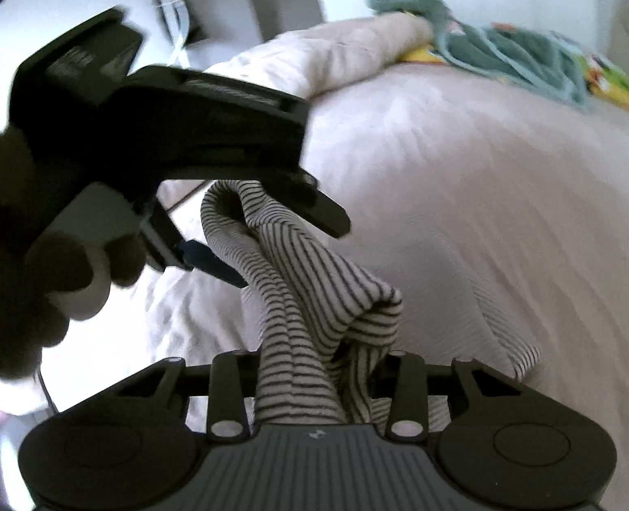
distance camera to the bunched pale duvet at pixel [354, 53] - 748 mm
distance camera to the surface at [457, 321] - 193 mm
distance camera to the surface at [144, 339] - 273 mm
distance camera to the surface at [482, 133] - 444 mm
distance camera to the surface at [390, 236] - 311 mm
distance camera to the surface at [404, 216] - 330 mm
